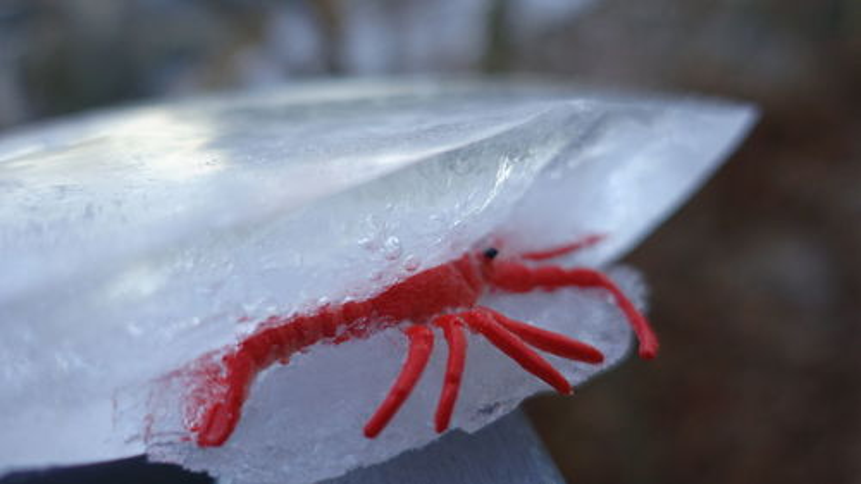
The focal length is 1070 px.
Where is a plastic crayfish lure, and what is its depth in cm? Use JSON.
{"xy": [421, 312], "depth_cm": 14.0}
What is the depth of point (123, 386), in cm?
13.3
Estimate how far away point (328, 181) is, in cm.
13.2
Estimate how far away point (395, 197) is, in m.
0.136
